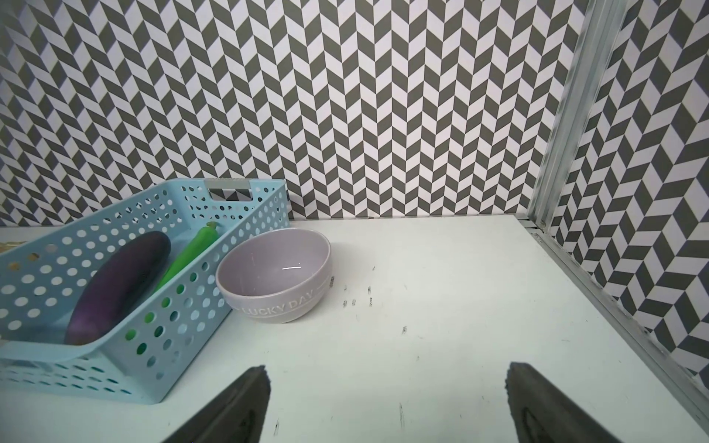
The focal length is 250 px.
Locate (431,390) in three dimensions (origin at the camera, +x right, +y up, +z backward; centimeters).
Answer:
(5.0, -12.6, -21.0)

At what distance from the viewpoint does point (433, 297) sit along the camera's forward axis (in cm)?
29.8

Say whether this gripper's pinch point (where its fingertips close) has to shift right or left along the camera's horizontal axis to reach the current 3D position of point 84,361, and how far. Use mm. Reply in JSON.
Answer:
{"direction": "left", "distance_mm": 193}

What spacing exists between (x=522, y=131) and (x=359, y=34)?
296 mm

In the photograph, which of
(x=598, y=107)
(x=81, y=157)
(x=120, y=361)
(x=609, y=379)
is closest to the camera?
(x=120, y=361)

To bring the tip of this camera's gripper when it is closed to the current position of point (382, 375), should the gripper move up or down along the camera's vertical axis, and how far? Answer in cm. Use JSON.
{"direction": "down", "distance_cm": 7.0}

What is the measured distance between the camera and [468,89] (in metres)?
0.385

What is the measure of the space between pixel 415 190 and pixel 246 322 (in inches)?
13.20

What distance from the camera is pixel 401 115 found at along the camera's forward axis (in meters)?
0.404

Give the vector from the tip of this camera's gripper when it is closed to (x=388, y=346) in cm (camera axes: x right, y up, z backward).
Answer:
(1.6, -5.6, -15.0)

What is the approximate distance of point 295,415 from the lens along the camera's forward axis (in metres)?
0.197

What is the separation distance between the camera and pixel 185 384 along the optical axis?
22.0 cm

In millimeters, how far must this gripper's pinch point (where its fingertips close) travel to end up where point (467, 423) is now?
146

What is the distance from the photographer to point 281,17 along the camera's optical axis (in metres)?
0.341

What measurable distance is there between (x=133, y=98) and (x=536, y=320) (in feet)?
2.089

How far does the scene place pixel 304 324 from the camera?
0.268 meters

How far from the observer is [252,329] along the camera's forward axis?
0.266 meters

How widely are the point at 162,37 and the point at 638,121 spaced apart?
64.2cm

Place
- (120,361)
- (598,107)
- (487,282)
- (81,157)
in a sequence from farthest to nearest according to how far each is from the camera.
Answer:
(81,157), (598,107), (487,282), (120,361)

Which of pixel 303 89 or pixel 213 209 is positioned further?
pixel 213 209

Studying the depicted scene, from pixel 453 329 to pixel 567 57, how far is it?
0.400 meters

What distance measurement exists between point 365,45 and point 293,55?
107mm

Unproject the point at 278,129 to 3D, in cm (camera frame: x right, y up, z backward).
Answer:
(-15.5, 15.9, -41.3)

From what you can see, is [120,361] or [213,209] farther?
[213,209]

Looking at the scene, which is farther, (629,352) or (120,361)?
(629,352)

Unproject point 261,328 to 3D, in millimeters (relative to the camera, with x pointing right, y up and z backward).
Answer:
(-119, -98, -267)

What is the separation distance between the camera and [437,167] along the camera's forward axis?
0.444 m
